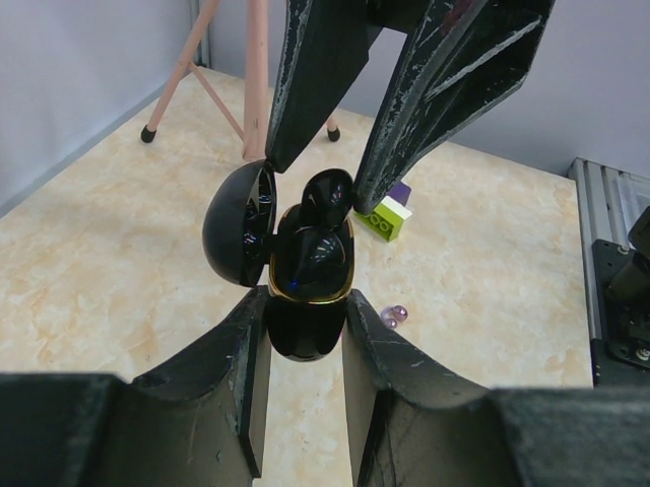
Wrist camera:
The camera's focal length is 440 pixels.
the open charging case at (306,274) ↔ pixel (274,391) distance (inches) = 13.5
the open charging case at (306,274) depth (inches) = 4.3
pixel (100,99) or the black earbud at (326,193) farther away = pixel (100,99)
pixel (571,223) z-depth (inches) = 26.2
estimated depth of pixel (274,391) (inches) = 16.6
